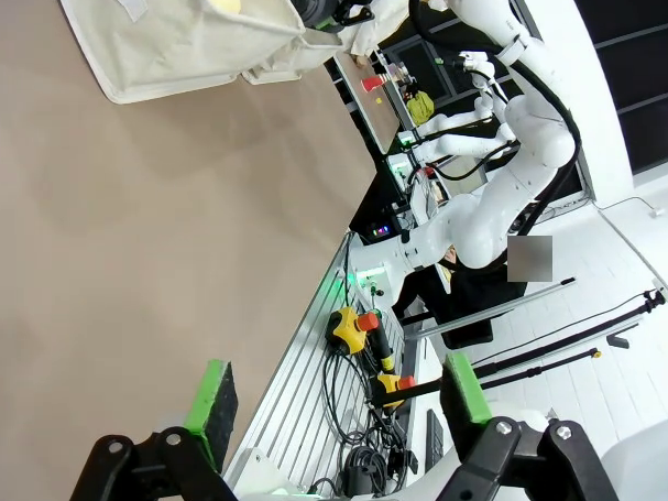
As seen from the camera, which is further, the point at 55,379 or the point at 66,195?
the point at 66,195

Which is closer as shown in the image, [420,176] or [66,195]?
[66,195]

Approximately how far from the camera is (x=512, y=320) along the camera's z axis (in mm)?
3004

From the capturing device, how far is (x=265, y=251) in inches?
18.83

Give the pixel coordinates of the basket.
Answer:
(167, 43)

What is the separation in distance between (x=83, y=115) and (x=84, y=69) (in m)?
0.056

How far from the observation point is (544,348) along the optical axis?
2.206 ft

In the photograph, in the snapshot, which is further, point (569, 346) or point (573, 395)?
point (573, 395)

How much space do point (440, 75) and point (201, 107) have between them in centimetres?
388.8

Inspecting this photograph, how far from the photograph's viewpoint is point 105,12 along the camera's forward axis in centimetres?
28.1

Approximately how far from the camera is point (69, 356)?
0.215 metres

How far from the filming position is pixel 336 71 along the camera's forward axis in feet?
5.994

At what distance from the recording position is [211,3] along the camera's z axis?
0.274 meters

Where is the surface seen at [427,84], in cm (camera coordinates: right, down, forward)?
(97.3, -173.3, 383.7)

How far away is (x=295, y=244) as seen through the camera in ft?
1.812

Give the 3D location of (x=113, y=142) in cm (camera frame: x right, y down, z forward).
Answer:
(-19.7, -9.8, 31.2)

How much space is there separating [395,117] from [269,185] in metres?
2.436

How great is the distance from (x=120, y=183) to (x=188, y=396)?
0.621 ft
